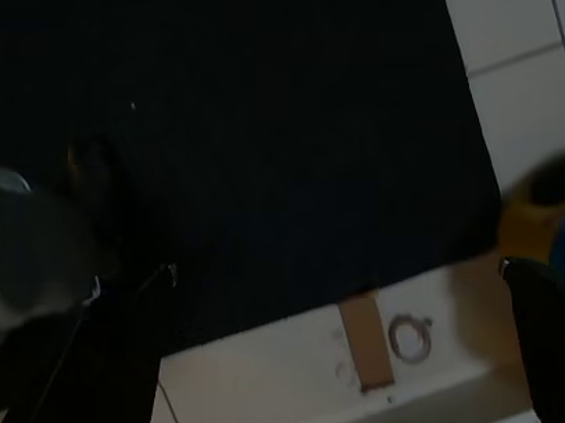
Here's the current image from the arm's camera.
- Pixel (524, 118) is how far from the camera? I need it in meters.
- ~0.659 meters
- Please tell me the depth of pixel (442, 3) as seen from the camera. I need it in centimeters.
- ~63.5 centimeters
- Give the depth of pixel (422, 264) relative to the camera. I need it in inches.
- ~26.9 inches
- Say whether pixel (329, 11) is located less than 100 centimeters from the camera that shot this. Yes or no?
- Yes
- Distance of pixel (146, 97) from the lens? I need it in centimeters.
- ~63.0 centimeters
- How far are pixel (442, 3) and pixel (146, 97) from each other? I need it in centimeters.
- ~35.6 centimeters
